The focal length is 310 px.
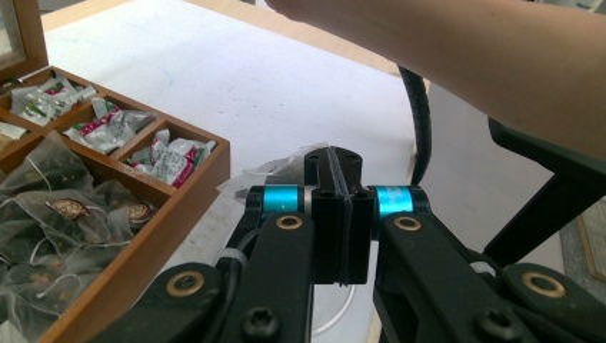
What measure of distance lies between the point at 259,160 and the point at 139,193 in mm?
124

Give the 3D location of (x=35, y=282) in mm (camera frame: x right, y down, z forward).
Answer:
(-162, 67, 186)

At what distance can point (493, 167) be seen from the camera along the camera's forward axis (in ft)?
4.757

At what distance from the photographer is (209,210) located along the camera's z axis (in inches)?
10.83

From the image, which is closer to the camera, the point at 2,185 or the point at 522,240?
the point at 2,185

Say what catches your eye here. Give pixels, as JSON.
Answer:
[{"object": "translucent tea bag", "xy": [276, 170]}]

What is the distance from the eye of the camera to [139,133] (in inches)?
10.00

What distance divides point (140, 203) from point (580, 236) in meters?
1.694

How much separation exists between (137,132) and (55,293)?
5.36 inches

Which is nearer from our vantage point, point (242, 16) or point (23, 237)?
point (23, 237)

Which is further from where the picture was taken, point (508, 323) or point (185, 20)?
point (185, 20)

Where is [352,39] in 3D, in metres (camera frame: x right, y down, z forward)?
(0.035, -0.094, 0.220)

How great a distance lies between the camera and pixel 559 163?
369mm

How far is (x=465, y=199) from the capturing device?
1293mm

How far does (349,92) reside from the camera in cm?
43.7

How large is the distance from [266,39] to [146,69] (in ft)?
0.636

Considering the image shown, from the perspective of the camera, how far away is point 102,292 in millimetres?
176

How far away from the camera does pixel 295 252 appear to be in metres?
0.066
